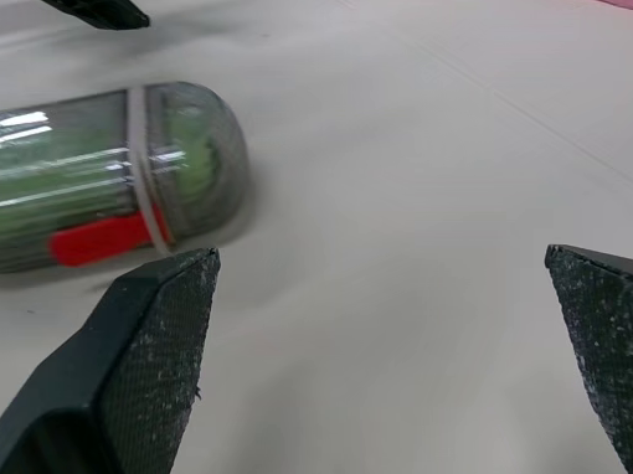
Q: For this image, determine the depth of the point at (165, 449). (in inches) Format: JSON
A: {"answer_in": 2.9}
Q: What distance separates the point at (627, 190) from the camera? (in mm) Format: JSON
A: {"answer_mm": 204}
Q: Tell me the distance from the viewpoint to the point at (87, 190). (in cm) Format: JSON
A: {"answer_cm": 16.6}
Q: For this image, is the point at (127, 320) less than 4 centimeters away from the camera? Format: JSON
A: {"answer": false}
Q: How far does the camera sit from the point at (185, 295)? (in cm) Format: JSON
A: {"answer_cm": 8.3}
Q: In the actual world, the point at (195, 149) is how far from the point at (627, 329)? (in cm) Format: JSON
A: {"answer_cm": 14.5}
